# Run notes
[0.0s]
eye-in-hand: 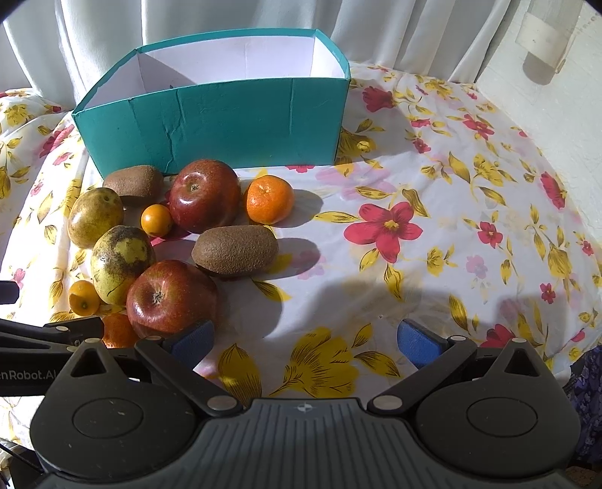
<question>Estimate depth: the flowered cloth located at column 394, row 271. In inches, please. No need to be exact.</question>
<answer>approximately 10 inches</answer>
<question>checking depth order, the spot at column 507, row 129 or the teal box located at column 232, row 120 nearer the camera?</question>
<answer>the teal box located at column 232, row 120</answer>
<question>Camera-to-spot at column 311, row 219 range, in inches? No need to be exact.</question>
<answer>approximately 11 inches</answer>
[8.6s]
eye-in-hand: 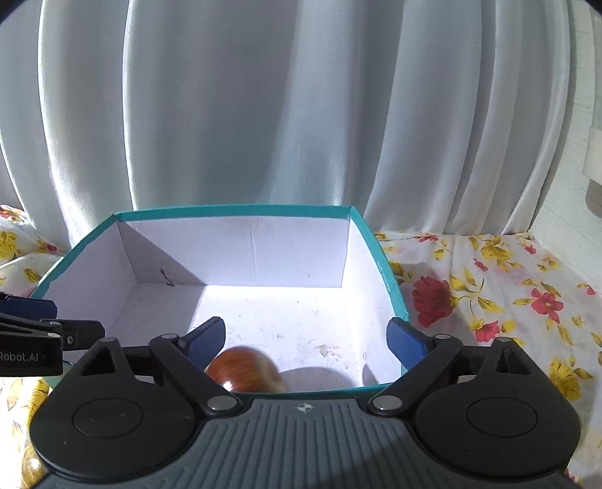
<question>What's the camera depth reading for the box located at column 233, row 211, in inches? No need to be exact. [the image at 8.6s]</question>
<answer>approximately 11 inches</answer>
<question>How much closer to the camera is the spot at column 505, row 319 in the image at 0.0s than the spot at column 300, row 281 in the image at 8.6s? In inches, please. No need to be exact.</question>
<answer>4 inches</answer>
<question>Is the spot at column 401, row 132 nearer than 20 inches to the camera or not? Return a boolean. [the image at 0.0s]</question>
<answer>true</answer>
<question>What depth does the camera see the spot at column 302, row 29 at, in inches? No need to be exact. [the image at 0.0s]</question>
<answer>approximately 12 inches</answer>
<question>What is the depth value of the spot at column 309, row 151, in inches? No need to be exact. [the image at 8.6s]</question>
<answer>approximately 14 inches</answer>
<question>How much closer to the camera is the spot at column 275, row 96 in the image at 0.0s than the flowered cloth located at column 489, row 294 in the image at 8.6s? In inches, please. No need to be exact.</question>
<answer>4 inches</answer>
